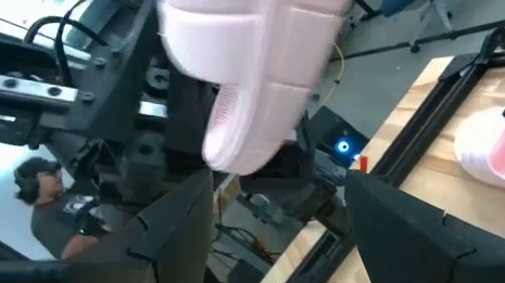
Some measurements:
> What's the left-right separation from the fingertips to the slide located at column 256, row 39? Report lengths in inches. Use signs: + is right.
-0.4
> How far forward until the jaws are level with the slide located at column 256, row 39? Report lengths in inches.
0.5
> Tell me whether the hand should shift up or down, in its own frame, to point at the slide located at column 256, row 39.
up
